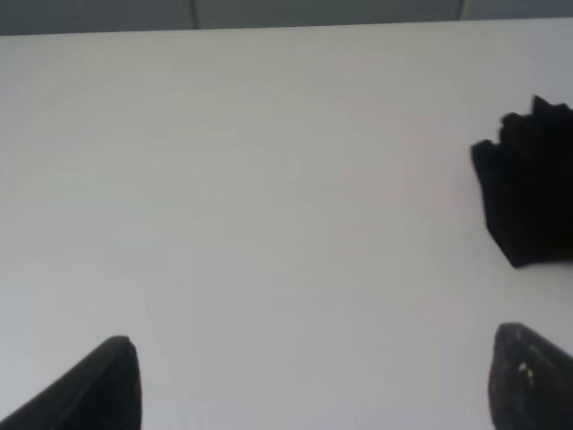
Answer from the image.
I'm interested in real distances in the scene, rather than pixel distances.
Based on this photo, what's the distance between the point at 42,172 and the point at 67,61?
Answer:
169 mm
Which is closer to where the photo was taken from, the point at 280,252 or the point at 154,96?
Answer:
The point at 280,252
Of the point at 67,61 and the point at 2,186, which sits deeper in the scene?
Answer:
The point at 67,61
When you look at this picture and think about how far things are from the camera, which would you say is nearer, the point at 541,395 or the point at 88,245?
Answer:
The point at 541,395
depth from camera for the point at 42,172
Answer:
517 mm
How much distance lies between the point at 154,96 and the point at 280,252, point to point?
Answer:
242 mm
